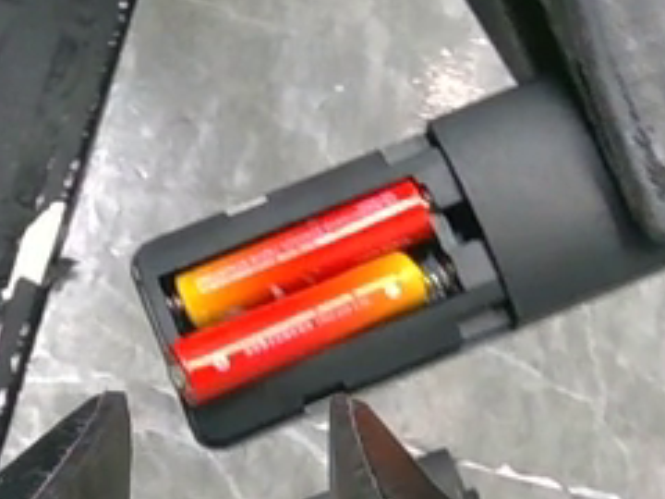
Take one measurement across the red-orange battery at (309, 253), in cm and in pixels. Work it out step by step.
Actual span ≈ 4.4 cm
Opposite edges: (178, 306), (430, 205)
Span in the image = √((430 - 178)² + (306 - 205)²) = 271 px
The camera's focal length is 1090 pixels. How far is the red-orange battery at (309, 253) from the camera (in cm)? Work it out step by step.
Distance from the camera = focal length · actual span / span in the image = 1090 · 4.4 / 271 = 17.7 cm
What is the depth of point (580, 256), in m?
0.177
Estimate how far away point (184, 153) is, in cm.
39.5
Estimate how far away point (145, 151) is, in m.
0.394
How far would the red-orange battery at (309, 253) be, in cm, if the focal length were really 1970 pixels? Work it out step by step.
Distance from the camera = focal length · actual span / span in the image = 1970 · 4.4 / 271 = 32.0 cm
